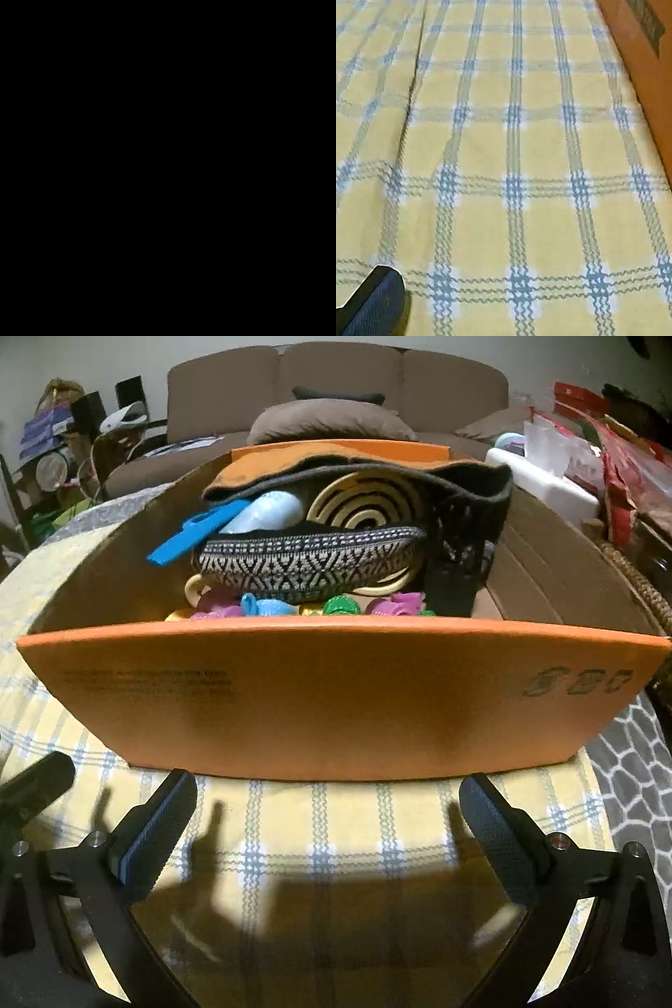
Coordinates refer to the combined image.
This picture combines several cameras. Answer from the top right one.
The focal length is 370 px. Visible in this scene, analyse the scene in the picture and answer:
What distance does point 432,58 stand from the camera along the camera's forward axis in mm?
222

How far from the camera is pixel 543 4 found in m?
0.278

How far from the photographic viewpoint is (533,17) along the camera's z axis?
262 millimetres

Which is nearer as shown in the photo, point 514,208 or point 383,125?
point 514,208

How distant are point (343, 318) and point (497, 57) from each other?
0.179m

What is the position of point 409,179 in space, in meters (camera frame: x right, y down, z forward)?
(-0.042, 0.005, 0.160)

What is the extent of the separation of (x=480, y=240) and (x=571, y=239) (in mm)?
36

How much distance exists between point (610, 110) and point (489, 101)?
66 mm

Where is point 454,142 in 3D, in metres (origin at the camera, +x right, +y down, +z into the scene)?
(-0.023, -0.012, 0.175)

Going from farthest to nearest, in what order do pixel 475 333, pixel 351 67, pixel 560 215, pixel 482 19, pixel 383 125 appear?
pixel 482 19, pixel 351 67, pixel 383 125, pixel 560 215, pixel 475 333

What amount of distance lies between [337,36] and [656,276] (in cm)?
25.3

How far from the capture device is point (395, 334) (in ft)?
0.389

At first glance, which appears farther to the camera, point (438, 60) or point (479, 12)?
point (479, 12)

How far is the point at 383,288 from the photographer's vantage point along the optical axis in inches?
4.05

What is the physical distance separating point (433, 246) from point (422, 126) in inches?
2.64

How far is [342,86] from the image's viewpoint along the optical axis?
202 millimetres

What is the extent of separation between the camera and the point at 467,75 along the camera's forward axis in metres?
0.211

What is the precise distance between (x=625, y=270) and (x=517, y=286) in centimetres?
4.3

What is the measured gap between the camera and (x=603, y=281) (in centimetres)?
13.2

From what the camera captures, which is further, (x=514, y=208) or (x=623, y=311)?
(x=514, y=208)

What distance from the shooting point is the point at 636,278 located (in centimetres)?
13.3

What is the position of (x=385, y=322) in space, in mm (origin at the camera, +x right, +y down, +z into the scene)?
(-37, 46, 102)

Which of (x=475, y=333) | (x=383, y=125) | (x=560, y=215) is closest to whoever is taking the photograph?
(x=475, y=333)
